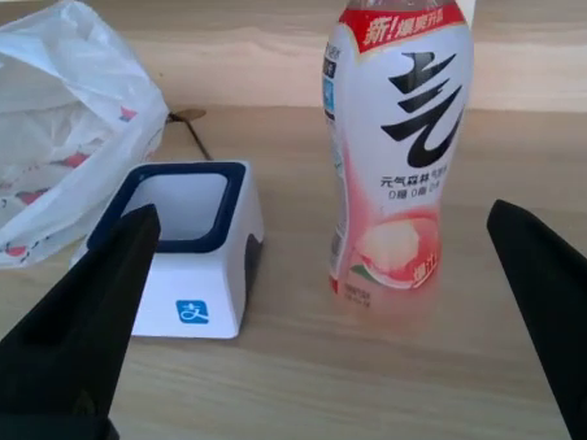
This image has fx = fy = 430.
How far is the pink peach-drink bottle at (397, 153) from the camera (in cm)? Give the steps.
True size ≈ 5.4 cm
Edge pixels: (333, 153), (452, 153)
Size in the image = 452 - 333 = 119 px
Distance from the camera = focal length · true size / size in the image = 430 · 5.4 / 119 = 19.5 cm
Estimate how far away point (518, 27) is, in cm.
44.0
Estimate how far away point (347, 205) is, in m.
0.22
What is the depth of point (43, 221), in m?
0.33
